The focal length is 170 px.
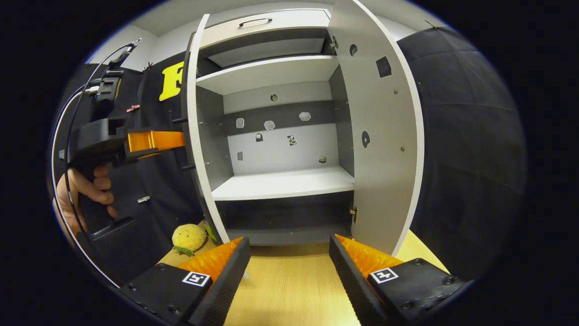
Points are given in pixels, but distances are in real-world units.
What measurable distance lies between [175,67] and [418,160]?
4.223 ft

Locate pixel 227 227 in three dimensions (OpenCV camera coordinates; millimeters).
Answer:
(-261, 308, 598)

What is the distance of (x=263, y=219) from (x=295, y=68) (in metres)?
0.692

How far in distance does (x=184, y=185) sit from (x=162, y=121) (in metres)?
0.530

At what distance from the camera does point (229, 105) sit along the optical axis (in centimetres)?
66.8

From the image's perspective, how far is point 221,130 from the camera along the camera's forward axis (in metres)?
0.646

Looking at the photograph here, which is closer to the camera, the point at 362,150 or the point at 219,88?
the point at 362,150

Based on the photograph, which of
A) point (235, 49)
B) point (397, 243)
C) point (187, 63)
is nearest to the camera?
point (397, 243)

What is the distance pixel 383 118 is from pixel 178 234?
0.857 metres

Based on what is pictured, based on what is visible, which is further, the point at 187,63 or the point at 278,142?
the point at 278,142

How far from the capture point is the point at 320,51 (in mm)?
579

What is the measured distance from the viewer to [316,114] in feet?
2.157

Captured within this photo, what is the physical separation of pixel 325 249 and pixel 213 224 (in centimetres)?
43.9

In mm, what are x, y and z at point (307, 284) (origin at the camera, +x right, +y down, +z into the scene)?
(60, 444, 377)

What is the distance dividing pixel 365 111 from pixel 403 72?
0.164 metres

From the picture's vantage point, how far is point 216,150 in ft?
1.934

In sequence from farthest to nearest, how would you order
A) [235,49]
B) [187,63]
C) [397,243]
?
[235,49]
[187,63]
[397,243]

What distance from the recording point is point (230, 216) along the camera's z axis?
64.1 centimetres

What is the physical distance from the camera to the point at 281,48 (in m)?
0.539

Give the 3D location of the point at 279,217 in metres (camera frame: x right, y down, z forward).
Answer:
(-0.045, 0.272, 0.669)

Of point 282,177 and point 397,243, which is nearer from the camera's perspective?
point 397,243

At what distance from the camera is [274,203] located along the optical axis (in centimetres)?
75.1

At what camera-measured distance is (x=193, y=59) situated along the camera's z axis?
304 mm
